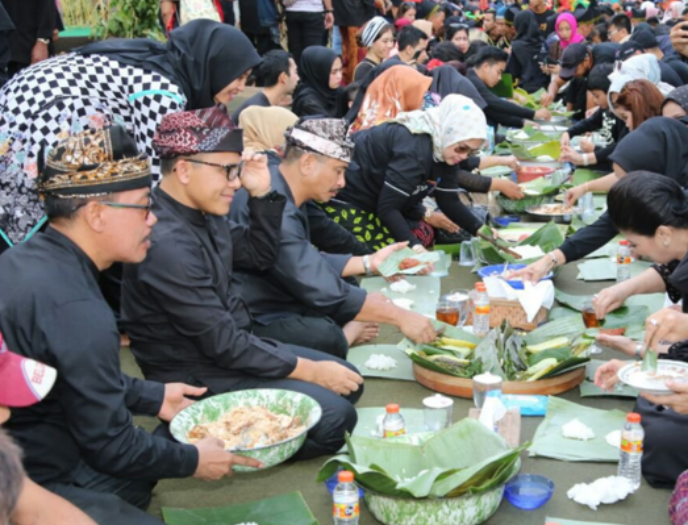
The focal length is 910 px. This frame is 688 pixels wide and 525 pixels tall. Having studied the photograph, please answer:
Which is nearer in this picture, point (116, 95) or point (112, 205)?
point (112, 205)

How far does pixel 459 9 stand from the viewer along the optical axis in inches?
647

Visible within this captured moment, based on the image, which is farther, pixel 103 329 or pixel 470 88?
pixel 470 88

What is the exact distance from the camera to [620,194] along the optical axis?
391 centimetres

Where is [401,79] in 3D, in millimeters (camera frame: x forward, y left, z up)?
(6898, -440, 1386)

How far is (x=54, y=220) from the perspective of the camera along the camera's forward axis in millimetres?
2749

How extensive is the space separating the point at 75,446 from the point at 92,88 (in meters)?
2.08

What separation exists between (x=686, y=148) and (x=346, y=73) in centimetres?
646

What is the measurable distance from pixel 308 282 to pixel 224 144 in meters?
0.97

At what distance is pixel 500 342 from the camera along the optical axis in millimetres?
4079

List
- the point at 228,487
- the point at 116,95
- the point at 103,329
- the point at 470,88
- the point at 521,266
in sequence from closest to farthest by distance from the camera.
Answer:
the point at 103,329, the point at 228,487, the point at 116,95, the point at 521,266, the point at 470,88

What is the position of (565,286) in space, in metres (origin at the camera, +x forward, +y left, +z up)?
(5.41, -1.33, -0.14)

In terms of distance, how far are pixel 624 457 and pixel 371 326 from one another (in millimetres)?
1843

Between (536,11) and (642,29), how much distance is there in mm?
3505

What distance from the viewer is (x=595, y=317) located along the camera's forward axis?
4.51 metres

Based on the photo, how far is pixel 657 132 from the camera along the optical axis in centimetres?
515

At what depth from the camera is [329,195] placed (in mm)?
4495

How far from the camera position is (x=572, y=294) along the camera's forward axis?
5.25 m

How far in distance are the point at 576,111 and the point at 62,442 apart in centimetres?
907

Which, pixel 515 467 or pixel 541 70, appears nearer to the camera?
pixel 515 467

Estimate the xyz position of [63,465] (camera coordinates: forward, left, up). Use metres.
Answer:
(2.70, 0.83, -0.60)

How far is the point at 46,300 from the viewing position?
2551mm

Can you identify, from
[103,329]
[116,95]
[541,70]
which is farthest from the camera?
[541,70]
